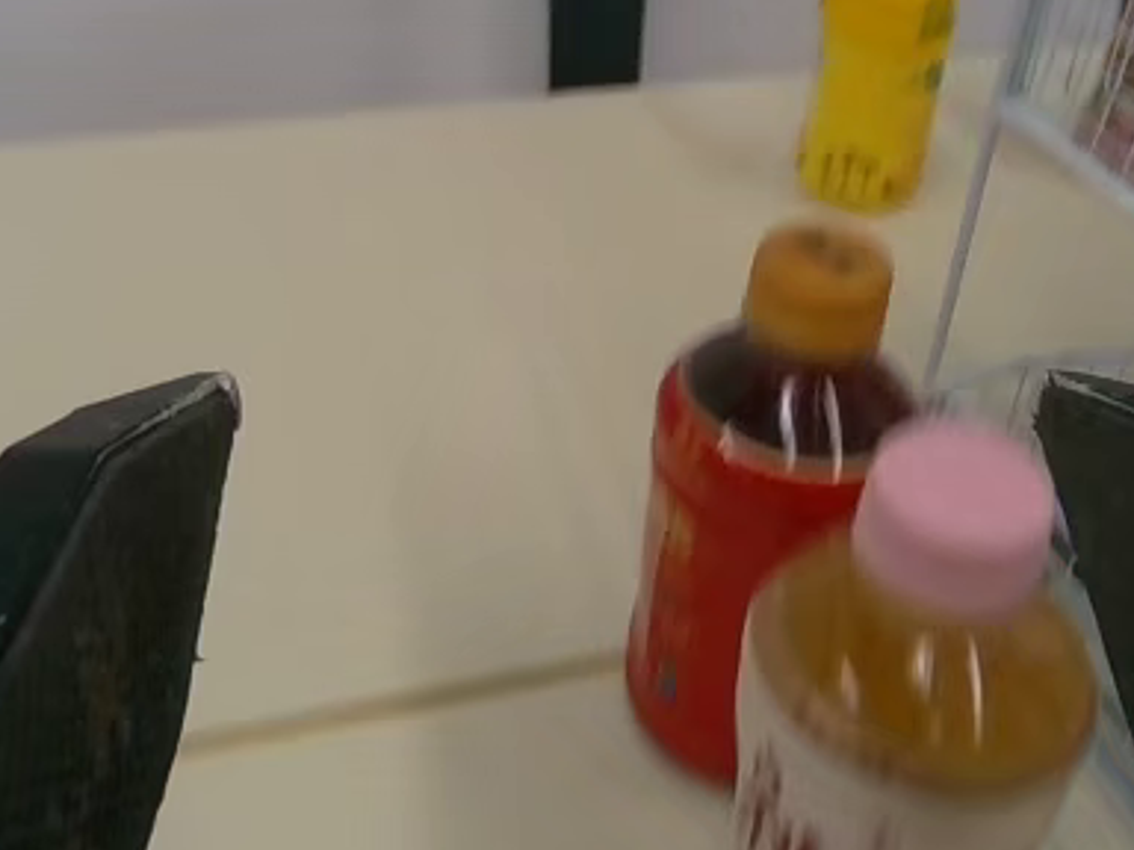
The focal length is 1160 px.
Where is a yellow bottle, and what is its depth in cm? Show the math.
Pixel: (884, 7)
Edges: (823, 30), (945, 49)
Apparent span = √((945 - 823)² + (49 - 30)²) = 123 px
Physical span ≈ 5.5 cm
Distance = focal length · physical span / apparent span = 1160 · 5.5 / 123 = 51.9 cm
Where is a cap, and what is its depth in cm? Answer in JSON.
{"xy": [952, 532], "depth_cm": 17.8}
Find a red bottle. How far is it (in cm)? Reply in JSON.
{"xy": [781, 399], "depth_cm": 25.0}
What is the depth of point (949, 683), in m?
0.190
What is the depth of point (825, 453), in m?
0.246
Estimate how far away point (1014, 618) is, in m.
0.191
